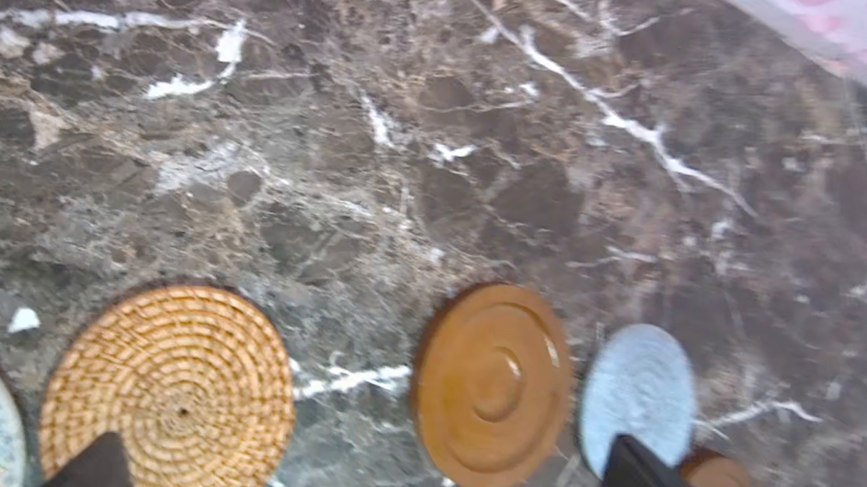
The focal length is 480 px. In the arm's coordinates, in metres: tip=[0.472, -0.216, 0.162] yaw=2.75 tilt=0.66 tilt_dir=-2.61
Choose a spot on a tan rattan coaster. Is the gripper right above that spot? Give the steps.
Tan rattan coaster: pixel (174, 372)
Spot straight below the gripper: (230, 312)
Offset right in the picture ≈ -0.024 m
Offset up in the picture ≈ -0.023 m
Picture right, in the arm's axes = (cos(yaw), sin(yaw)) = (cos(2.75), sin(2.75)) = (-0.924, 0.382)
Picture up, in the arm's axes = (-sin(yaw), cos(yaw)) = (-0.382, -0.924)
Move = offset right × picture right + offset up × picture up = -0.024 × (-0.924, 0.382) + (-0.023) × (-0.382, -0.924) = (0.031, 0.012) m
Target = tip + move = (0.472, -0.216) + (0.031, 0.012) = (0.503, -0.204) m
Length of the move = √(0.031² + 0.012²) = 0.033 m
Lined up (within 0.02 m)? 0.033 ≥ 0.02, so no
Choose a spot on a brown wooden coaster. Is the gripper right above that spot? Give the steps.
Brown wooden coaster: pixel (491, 387)
Spot straight below the gripper: (230, 312)
Offset right in the picture ≈ 0.147 m
Offset up in the picture ≈ -0.052 m
Picture right, in the arm's axes = (cos(yaw), sin(yaw)) = (cos(2.75), sin(2.75)) = (-0.924, 0.382)
Picture up, in the arm's axes = (-sin(yaw), cos(yaw)) = (-0.382, -0.924)
Move = offset right × picture right + offset up × picture up = 0.147 × (-0.924, 0.382) + (-0.052) × (-0.382, -0.924) = (-0.116, 0.104) m
Target = tip + move = (0.472, -0.216) + (-0.116, 0.104) = (0.356, -0.112) m
Length of the move = √((-0.116)² + 0.104²) = 0.156 m
Lined up (within 0.02 m)? 0.156 ≥ 0.02, so no
